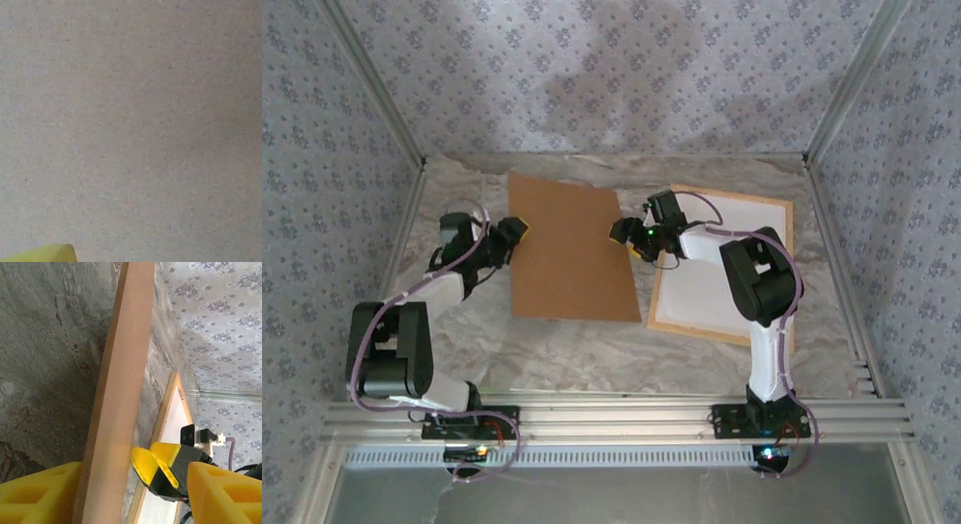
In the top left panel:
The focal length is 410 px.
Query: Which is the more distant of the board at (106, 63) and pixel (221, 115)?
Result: The board at (106, 63).
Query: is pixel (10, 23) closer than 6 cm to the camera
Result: no
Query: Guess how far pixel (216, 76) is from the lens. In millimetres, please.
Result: Roughly 106 mm from the viewpoint.
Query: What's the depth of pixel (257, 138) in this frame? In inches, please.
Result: Estimated at 3.9 in.
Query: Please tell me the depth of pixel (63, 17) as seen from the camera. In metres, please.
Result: Depth: 0.134 m.
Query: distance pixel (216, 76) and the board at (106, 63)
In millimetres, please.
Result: That's roughly 37 mm.
